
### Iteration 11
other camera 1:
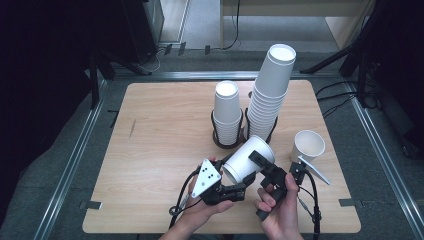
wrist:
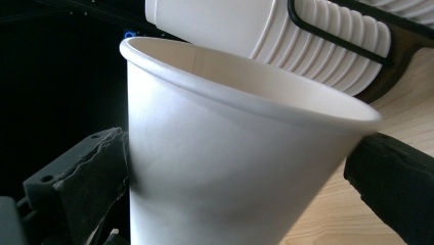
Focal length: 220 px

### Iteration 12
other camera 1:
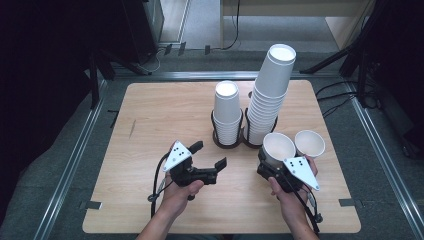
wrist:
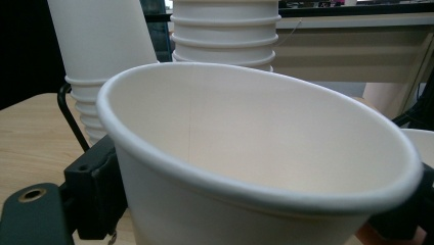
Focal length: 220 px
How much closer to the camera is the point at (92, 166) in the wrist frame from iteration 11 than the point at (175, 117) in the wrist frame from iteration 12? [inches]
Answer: 1.3 inches
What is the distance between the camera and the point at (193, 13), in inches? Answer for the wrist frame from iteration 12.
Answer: about 5.9 inches
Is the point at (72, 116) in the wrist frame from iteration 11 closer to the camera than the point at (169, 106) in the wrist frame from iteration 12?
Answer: nope
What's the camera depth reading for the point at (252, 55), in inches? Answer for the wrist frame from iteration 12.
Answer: about 6.3 inches
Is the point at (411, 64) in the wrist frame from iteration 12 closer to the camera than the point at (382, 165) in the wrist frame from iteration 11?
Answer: nope
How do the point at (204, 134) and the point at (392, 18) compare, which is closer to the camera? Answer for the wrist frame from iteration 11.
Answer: the point at (204, 134)
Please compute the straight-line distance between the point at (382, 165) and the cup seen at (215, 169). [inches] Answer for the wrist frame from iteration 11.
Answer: about 2.1 inches
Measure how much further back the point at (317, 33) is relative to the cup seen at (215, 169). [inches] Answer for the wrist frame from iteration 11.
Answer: about 5.4 inches
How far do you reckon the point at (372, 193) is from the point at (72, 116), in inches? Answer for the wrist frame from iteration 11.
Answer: about 66.9 inches
